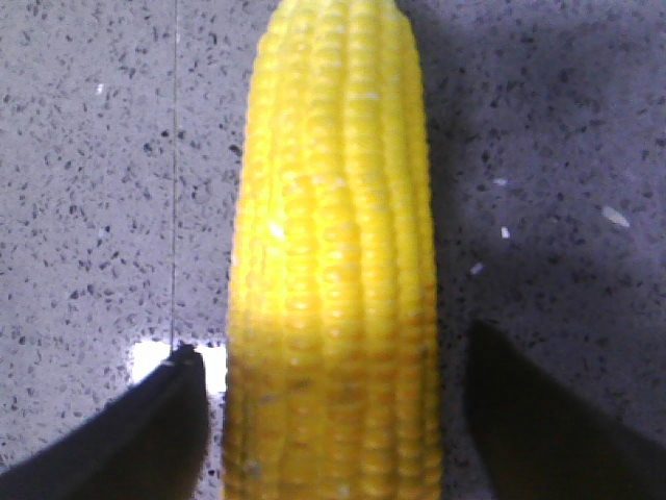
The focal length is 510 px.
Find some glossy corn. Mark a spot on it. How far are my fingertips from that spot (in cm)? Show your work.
Where the fingertips would meet: at (342, 378), depth ≈ 11.7 cm
Glossy corn: at (331, 417), depth ≈ 10.1 cm
Forward = object depth - fingertip depth = 10.1 - 11.7 = -1.6 cm
Right of the fingertips ≈ -0.3 cm
Down from the fingertips ≈ 0.3 cm
Distance = √(forward² + right² + down²) = √((-1.6)² + (-0.3)² + 0.3²) = 1.7 cm
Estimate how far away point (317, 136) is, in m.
0.108
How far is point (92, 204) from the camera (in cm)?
16.0
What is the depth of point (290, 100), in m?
0.112
